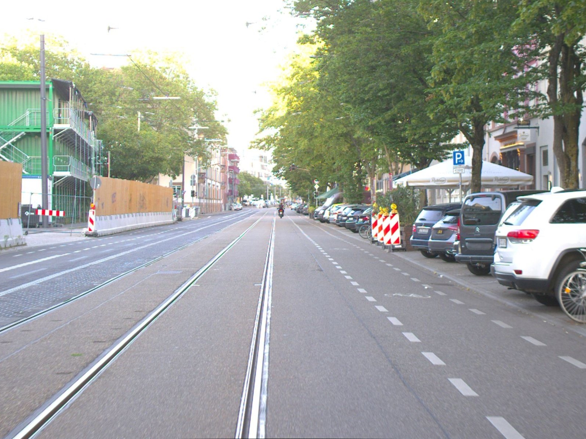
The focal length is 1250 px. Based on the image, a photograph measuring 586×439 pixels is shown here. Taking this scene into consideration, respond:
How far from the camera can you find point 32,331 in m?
14.8

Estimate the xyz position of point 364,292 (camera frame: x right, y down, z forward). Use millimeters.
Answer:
(1222, 1252, 21561)

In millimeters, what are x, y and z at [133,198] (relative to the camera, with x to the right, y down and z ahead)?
(-9158, -1223, 71940)

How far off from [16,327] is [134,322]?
1.45 metres

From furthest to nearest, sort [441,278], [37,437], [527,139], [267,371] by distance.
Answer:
[527,139] > [441,278] > [267,371] > [37,437]

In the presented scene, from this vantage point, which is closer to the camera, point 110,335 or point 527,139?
point 110,335

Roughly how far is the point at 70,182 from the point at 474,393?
68.7m

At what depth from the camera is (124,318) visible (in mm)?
16282

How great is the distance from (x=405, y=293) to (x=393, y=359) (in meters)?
9.36

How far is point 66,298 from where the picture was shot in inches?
796

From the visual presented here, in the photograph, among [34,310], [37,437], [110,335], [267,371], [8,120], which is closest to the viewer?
[37,437]

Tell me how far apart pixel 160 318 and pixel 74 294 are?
15.4ft

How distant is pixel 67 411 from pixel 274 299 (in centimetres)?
1096

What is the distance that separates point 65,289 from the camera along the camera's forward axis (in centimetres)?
2188

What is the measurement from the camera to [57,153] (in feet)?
235

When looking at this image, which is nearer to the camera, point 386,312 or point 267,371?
point 267,371

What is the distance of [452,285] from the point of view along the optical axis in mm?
24656

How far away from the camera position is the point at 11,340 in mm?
13763

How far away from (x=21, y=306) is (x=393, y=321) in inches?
228

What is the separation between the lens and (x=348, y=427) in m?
8.55

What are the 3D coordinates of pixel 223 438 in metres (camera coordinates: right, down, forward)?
(-0.45, 1.42, 8.17)

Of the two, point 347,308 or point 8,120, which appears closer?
point 347,308

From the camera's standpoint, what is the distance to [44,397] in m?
9.84
